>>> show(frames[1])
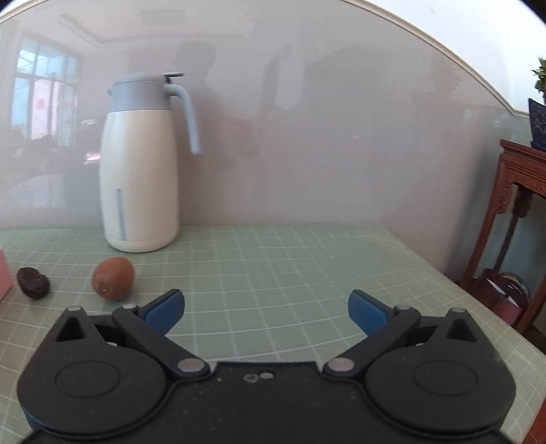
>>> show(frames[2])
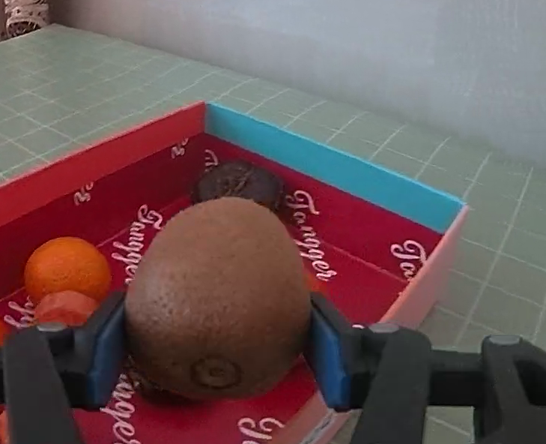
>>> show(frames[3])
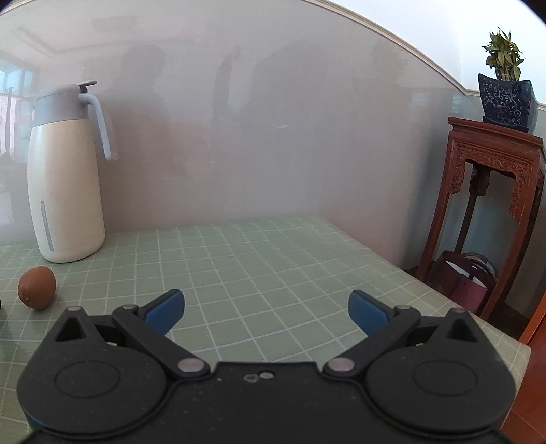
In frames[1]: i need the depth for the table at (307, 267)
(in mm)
366mm, roughly.
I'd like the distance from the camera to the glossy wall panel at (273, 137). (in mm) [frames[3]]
Estimated at 491mm.
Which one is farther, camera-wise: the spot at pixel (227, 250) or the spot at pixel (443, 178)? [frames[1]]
The spot at pixel (443, 178), I'd say.
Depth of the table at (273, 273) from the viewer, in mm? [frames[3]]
I'd estimate 335mm.
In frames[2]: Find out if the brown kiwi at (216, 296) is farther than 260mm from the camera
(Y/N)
N
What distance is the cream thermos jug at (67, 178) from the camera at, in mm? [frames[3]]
It's about 263mm away.
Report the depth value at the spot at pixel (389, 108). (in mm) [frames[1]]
Maybe 484mm.
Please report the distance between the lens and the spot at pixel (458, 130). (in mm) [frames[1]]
About 557mm.
